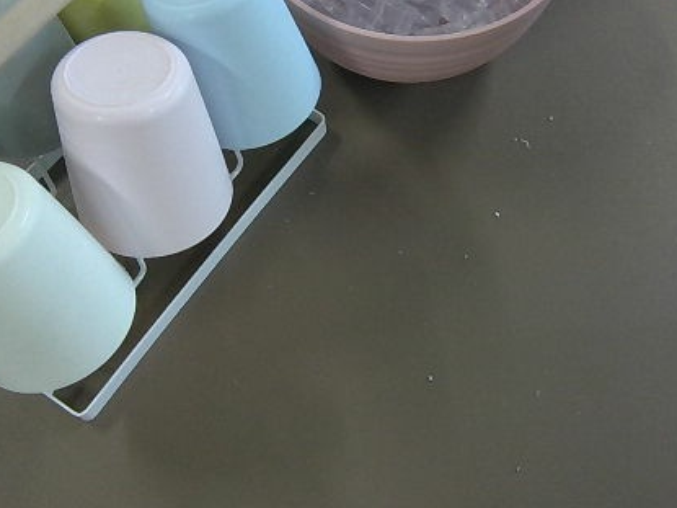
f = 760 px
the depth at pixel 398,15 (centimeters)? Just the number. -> 45.8
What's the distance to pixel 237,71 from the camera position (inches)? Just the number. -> 13.5
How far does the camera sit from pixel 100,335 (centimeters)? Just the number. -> 33.3
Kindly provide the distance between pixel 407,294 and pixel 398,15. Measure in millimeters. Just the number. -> 170
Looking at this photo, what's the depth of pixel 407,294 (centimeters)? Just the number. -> 44.5
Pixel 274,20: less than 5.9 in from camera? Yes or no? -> no
